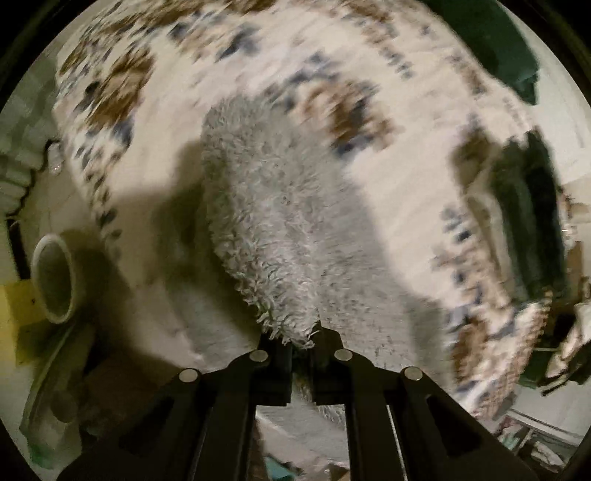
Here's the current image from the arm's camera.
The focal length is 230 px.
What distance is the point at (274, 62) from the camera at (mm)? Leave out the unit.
224

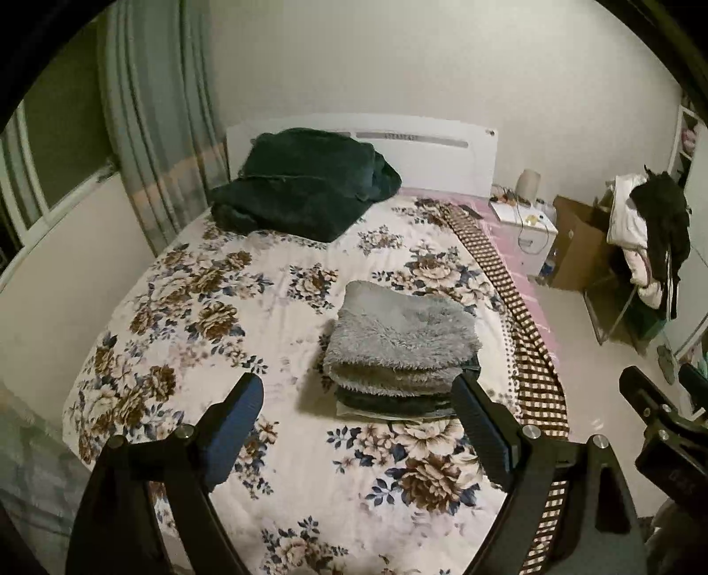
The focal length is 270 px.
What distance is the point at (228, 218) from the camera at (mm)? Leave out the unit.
1171

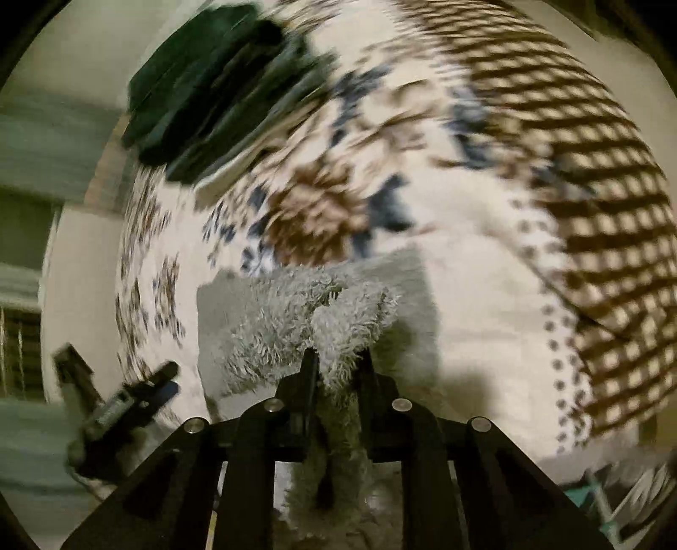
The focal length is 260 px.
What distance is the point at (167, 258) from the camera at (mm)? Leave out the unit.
511

